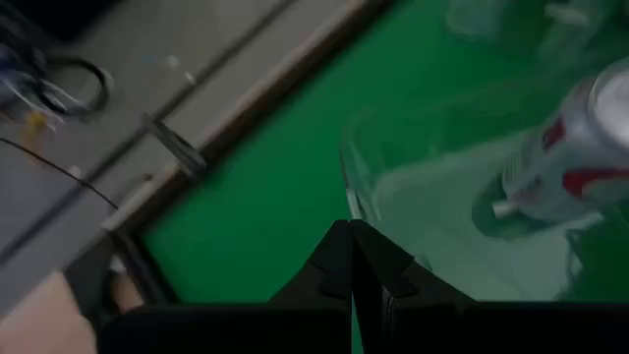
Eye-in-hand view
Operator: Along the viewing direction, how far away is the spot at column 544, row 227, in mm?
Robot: 277 mm
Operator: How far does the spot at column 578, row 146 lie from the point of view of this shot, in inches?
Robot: 7.0 in
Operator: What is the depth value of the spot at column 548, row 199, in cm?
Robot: 22.9 cm
